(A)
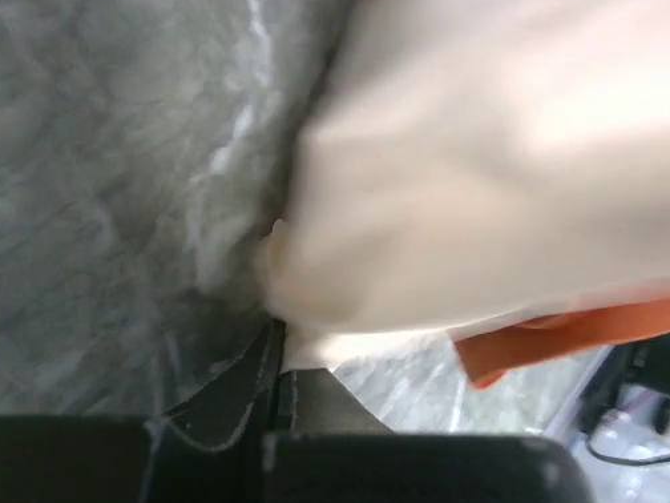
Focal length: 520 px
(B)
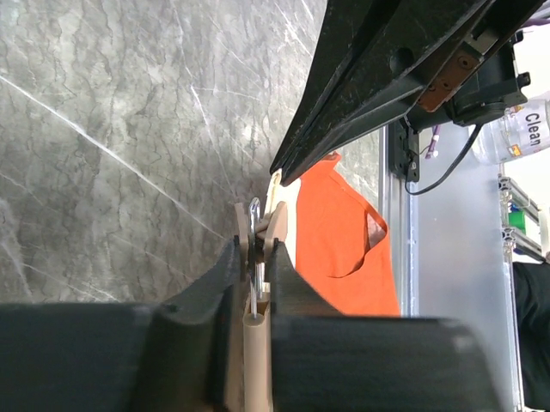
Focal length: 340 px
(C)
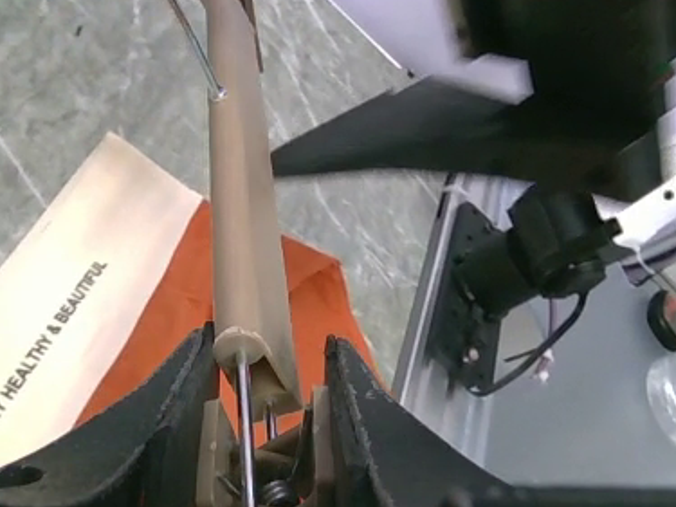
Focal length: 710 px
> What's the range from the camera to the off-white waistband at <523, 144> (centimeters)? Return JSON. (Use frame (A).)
{"answer_cm": 14.4}
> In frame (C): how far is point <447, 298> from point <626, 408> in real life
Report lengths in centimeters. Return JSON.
{"answer_cm": 27.2}
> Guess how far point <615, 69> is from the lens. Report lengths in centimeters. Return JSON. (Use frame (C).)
{"answer_cm": 19.1}
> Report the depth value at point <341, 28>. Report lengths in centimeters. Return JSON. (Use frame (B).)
{"answer_cm": 12.0}
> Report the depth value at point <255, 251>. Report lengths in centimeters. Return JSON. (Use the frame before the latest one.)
{"answer_cm": 14.8}
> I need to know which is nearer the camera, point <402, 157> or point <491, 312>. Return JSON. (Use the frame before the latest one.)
{"answer": "point <402, 157>"}
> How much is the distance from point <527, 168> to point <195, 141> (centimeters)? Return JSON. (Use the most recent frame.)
{"answer_cm": 34.2}
